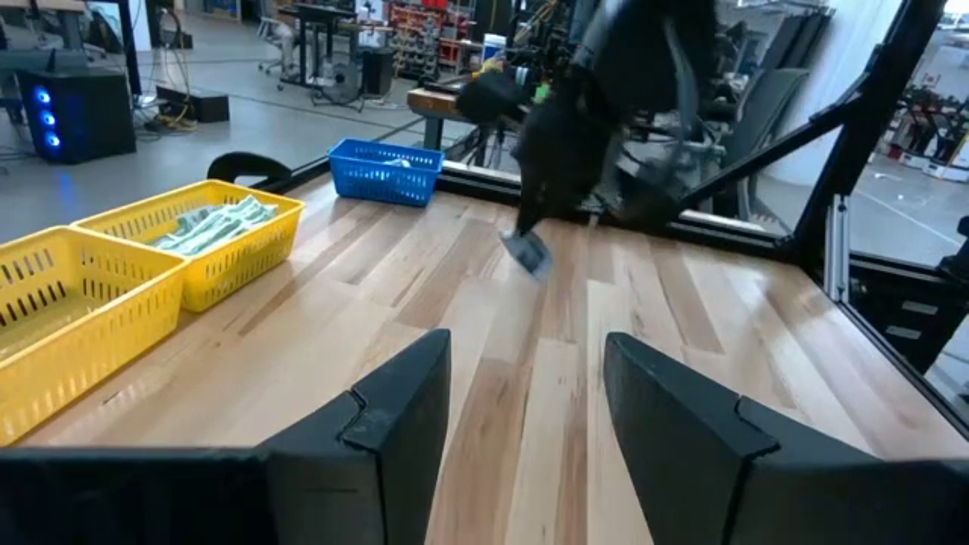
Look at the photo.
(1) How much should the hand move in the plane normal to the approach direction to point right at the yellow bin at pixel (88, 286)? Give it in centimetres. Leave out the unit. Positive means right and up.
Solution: (-31.9, -8.0)
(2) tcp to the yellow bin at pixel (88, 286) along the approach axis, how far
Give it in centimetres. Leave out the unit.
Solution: 25.3
